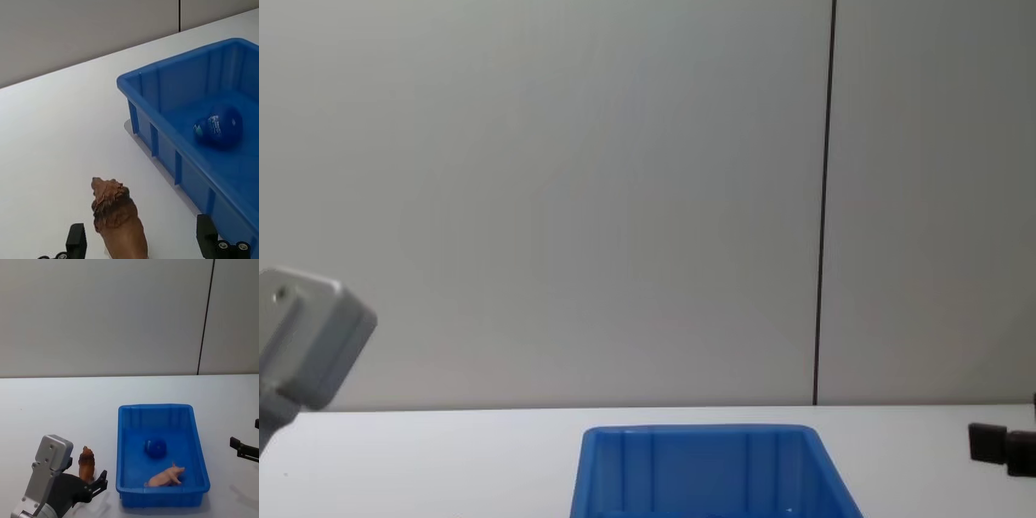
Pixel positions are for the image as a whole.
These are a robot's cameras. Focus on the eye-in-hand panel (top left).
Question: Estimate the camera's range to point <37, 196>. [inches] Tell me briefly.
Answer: The distance from the camera to point <37, 196> is 11.2 in.

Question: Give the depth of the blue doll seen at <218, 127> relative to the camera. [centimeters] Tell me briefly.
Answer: The camera is separated from the blue doll seen at <218, 127> by 28.0 cm.

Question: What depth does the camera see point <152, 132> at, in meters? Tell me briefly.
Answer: Point <152, 132> has a depth from the camera of 0.275 m.

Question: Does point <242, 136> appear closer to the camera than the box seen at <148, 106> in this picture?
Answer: no

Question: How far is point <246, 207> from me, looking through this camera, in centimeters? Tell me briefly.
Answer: From the viewpoint of this photo, point <246, 207> is 16.8 cm away.

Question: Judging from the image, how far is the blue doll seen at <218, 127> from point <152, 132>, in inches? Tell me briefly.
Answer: The blue doll seen at <218, 127> and point <152, 132> sit about 2.7 in from each other.

